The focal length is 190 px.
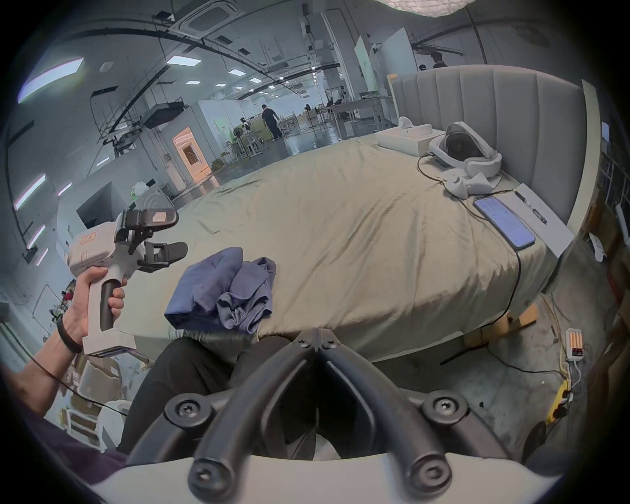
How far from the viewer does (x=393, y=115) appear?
9.988ft

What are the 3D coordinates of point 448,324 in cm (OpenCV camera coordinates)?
(21.8, 11.8, 24.1)

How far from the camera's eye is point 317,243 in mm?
382

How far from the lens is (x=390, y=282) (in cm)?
26.6

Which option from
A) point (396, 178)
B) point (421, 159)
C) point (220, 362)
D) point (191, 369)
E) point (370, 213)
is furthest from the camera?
point (421, 159)

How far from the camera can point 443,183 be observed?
405 mm

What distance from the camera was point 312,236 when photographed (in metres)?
0.402

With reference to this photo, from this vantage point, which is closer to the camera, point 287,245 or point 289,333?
point 289,333

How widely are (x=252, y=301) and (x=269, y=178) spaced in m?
0.725

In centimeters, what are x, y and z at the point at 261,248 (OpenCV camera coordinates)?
(-12.8, -1.0, 43.2)

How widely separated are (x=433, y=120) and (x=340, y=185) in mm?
615

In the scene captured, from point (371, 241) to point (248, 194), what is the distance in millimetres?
635

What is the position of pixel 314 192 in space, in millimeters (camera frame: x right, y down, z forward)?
(-2, -185, 564)

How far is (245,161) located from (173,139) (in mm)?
4028

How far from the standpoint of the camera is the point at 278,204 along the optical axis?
580 millimetres

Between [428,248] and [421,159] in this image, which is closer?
[428,248]

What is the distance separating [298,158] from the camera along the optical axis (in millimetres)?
993

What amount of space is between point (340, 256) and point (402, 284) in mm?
123

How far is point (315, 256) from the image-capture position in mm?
355

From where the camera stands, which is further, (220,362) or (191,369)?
(220,362)

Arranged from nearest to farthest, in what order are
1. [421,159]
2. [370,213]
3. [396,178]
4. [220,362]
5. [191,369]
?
[191,369] < [220,362] < [370,213] < [396,178] < [421,159]

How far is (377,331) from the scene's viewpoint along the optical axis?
9.68 inches

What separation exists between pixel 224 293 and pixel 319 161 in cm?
74.1
